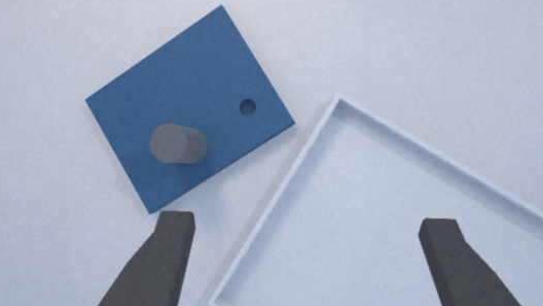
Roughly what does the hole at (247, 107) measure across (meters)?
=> 0.014
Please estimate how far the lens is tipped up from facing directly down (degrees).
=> 10
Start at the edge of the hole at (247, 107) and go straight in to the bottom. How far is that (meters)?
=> 0.007
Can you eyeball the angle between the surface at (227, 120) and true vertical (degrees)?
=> 90
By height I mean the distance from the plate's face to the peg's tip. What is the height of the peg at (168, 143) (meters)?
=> 0.048
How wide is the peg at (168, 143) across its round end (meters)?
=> 0.029
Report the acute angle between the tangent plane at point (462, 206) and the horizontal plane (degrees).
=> 0
